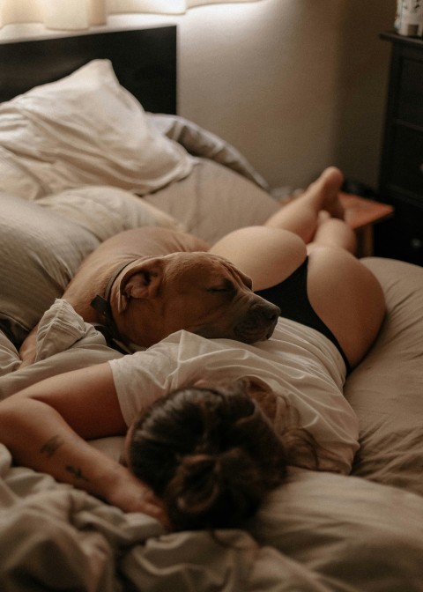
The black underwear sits 207 cm from the camera.
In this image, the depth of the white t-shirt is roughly 174 cm.
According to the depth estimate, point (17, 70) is 269 cm from the camera.
